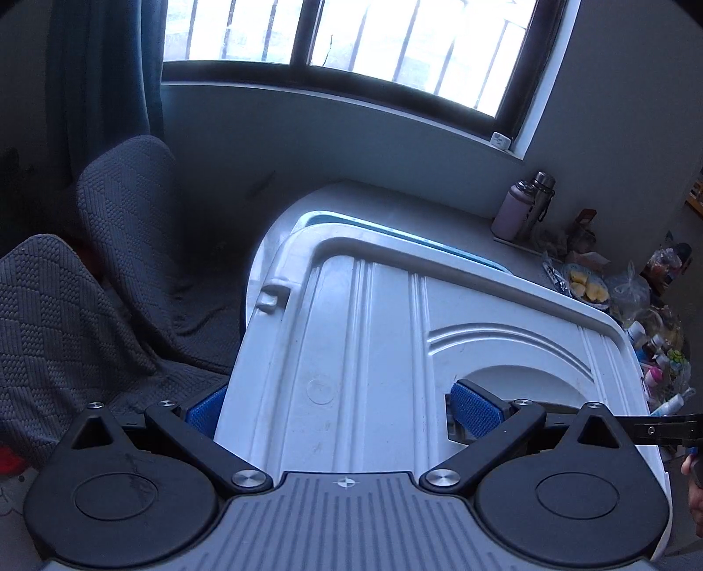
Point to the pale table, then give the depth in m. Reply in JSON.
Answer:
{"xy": [438, 209], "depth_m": 0.947}

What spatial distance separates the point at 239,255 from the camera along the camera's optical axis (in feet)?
3.45

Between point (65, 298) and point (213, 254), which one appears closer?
point (65, 298)

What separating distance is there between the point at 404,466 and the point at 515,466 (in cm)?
6.6

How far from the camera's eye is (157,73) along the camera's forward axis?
0.65 meters

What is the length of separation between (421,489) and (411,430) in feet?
0.25

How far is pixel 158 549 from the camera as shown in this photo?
0.04m

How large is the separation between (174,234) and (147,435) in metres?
0.90

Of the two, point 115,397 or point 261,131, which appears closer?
point 115,397

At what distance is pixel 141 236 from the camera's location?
26.94 inches

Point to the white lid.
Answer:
(377,351)

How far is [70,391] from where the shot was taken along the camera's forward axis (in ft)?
1.54

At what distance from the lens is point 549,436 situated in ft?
0.28

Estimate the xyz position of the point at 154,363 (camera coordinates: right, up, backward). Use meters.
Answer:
(-0.462, -0.137, -0.695)

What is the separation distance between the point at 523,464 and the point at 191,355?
81.6 cm

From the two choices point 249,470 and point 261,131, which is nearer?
point 249,470

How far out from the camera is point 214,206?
40.40 inches

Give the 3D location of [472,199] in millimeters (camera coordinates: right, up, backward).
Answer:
(394, 337, -952)

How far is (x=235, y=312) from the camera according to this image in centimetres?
88.5

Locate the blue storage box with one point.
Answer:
(387,232)
